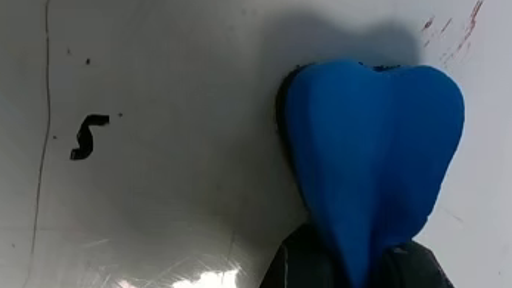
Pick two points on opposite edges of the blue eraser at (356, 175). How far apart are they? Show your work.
Actual span ≈ 3.2 cm
Endpoints: (300, 190), (453, 151)
Apparent span = √((453 - 300)² + (190 - 151)²) = 158 px
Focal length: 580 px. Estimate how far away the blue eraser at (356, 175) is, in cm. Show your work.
Depth = focal length · actual span / apparent span = 580 · 3.2 / 158 = 11.7 cm
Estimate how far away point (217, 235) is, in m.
0.13
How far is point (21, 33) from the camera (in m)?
0.09
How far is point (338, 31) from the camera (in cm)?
11.8
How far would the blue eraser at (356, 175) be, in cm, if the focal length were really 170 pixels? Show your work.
Depth = focal length · actual span / apparent span = 170 · 3.2 / 158 = 3.4 cm
